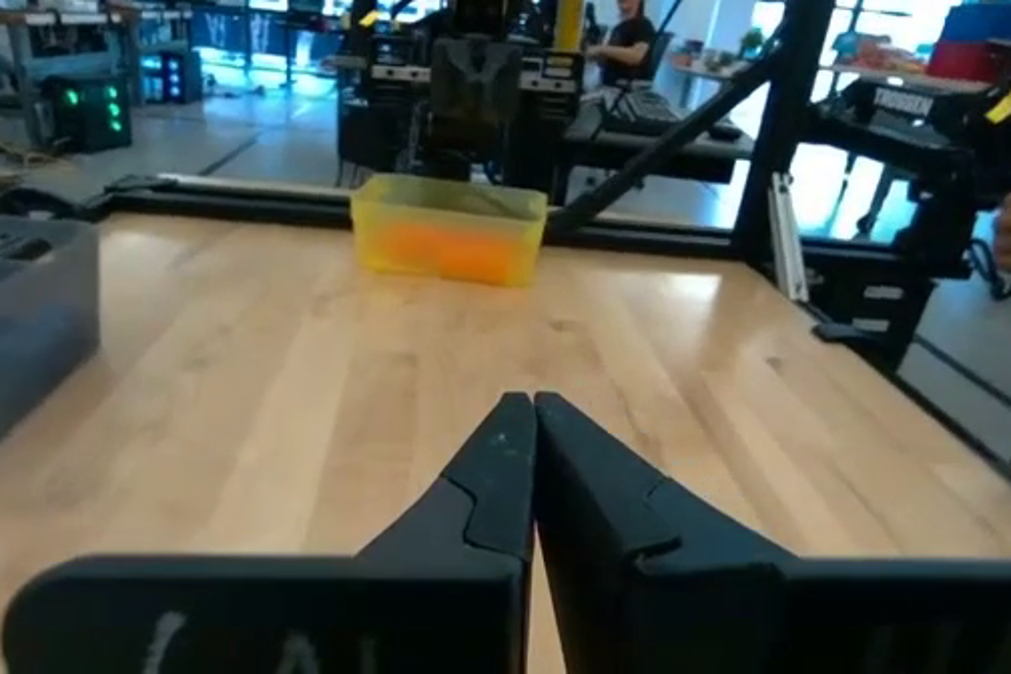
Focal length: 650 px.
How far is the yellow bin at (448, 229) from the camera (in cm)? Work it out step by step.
True size ≈ 17.1 cm
Edges: (354, 219), (541, 240)
Size in pixels = sqrt((541 - 354)^2 + (240 - 219)^2) = 188 px
Depth = focal length * true size / size in pixels = 650 * 17.1 / 188 = 59.1 cm
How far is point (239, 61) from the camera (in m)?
4.770
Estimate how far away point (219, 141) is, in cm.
432.2
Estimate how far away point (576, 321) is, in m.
0.558
